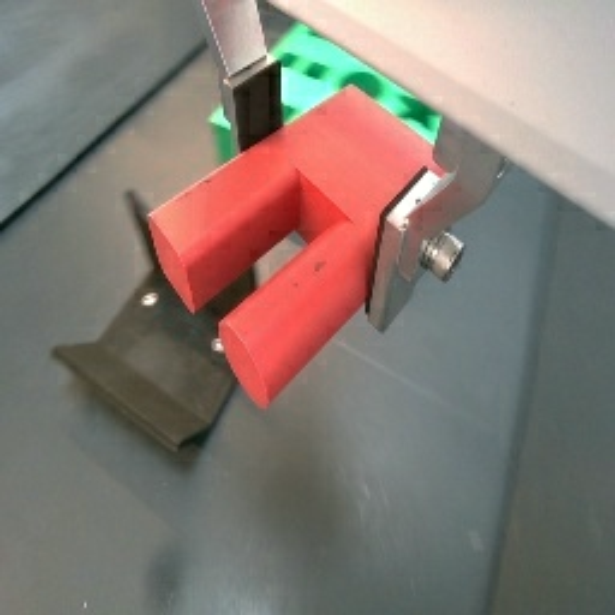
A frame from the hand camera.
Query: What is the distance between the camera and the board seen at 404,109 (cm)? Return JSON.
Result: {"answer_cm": 40.0}
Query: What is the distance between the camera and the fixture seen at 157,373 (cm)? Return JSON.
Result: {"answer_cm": 30.1}
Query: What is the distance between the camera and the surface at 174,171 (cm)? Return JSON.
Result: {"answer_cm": 42.9}
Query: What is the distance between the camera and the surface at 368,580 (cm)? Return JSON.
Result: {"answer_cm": 24.0}
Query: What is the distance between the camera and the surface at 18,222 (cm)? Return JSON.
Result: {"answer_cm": 39.1}
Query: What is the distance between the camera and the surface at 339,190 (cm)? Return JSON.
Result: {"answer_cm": 14.0}
